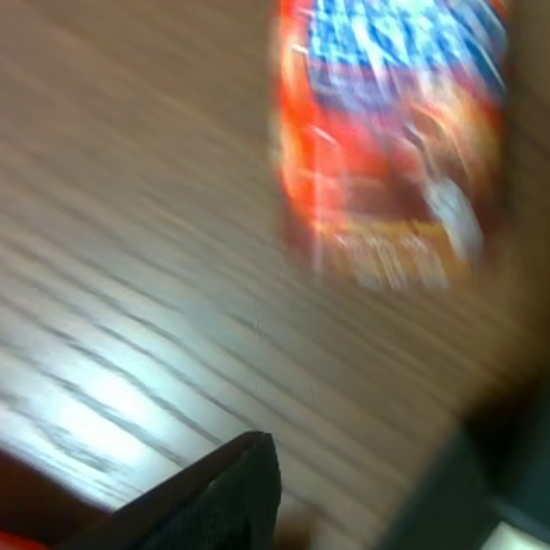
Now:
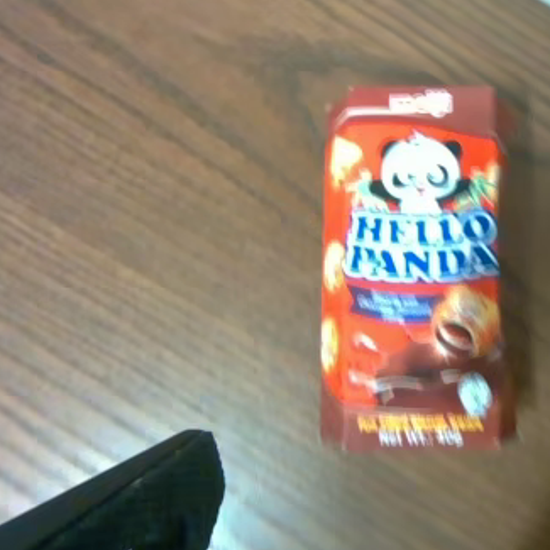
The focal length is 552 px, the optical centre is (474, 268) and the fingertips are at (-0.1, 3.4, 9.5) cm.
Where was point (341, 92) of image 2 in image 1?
out of view
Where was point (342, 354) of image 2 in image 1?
[294, 146]
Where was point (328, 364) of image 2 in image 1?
[278, 158]
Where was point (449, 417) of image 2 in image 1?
[414, 224]
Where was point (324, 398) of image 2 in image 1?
[279, 196]
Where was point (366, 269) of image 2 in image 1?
[325, 43]
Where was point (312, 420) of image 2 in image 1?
[276, 219]
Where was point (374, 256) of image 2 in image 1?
[334, 30]
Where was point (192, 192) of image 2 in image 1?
out of view
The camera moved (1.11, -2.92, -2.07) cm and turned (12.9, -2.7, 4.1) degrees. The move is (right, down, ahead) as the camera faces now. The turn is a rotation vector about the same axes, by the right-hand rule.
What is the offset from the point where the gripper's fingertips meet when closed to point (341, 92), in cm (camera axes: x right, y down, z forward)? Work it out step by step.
Same point in image 1: out of view, so can't triangulate
Estimated depth ~ 26.1 cm
Right of the camera = (x - centre x) * depth / focal length = (341 - 474) * 26.1 / 552 = -6.3 cm
Down from the camera = (y - centre y) * depth / focal length = (92 - 268) * 26.1 / 552 = -8.3 cm
From the fingertips = (right, down, depth) - fingertips = (-6.3, -8.3, 26.1) - (-0.1, 3.4, 9.5) = (-6.2, -11.7, 16.6) cm
Is that point where the fingertips would close? no
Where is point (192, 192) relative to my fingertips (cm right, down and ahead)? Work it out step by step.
Same point in image 1: out of view, so can't triangulate
Estimated depth ~ 24.7 cm
Right of the camera ~ -12.8 cm
Down from the camera ~ -3.5 cm
From the fingertips = (right, down, depth) - fingertips = (-12.8, -3.5, 24.7) - (-0.1, 3.4, 9.5) = (-12.7, -6.9, 15.2) cm
Is that point where the fingertips would close? no
